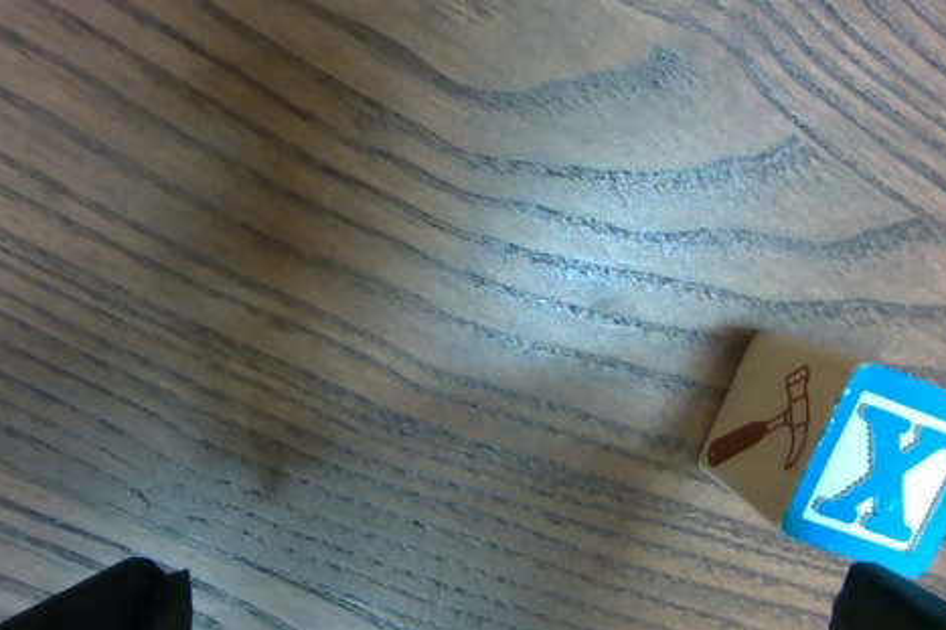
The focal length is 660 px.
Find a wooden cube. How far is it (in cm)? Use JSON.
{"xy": [845, 446], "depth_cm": 10.5}
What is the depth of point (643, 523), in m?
0.14
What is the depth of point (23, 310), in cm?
11.3
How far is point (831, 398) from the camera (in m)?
0.10
